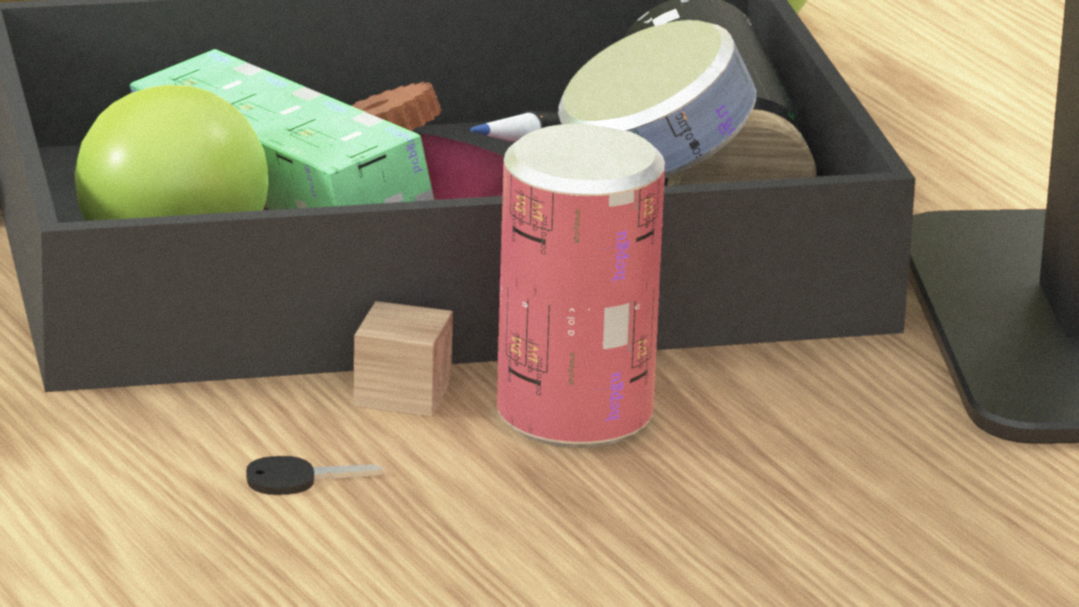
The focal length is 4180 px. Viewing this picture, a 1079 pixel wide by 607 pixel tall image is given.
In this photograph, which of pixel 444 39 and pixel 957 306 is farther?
pixel 444 39

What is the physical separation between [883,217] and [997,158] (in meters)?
0.220

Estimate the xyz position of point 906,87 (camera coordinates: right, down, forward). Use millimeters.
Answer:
(185, -109, 2108)

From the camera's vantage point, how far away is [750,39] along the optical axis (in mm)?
1959

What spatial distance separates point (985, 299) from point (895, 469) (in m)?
0.154

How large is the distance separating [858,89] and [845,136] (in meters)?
0.212

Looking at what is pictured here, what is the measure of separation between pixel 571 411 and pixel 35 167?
0.262 metres

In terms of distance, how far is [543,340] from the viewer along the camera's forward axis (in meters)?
1.721

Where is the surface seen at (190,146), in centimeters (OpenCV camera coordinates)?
(-15.0, -6.7, 179.5)

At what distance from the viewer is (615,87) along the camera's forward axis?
73.38 inches

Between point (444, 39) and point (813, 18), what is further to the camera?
point (813, 18)

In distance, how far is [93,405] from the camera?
1.765m

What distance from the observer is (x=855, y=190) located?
5.958ft

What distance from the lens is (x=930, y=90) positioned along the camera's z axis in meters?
2.105

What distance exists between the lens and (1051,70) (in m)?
2.134

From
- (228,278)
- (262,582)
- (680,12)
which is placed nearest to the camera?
(262,582)

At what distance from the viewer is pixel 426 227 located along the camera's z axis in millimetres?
1779
